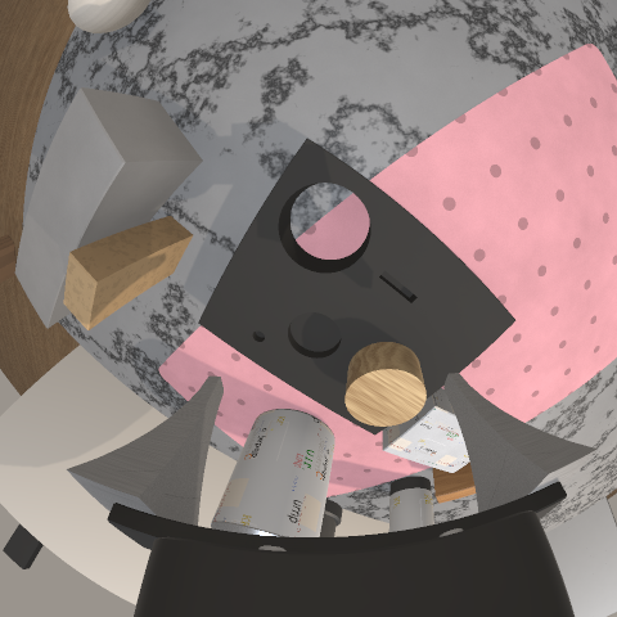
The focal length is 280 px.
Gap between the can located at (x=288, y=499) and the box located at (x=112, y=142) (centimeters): 17.0
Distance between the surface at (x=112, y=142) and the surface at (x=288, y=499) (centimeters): 20.9
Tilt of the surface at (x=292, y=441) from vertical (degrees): 0
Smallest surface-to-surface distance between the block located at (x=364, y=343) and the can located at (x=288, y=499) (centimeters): 3.3
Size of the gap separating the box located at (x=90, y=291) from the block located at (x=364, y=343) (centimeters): 3.5
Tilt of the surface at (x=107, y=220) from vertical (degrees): 0
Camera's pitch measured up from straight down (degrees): 29
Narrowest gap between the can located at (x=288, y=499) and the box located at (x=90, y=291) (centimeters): 13.1
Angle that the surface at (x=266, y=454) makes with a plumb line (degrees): 0
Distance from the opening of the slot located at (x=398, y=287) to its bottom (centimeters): 0.7
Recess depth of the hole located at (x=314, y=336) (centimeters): 0.7
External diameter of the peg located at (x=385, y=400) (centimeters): 4.3
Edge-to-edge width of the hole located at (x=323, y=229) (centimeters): 4.4
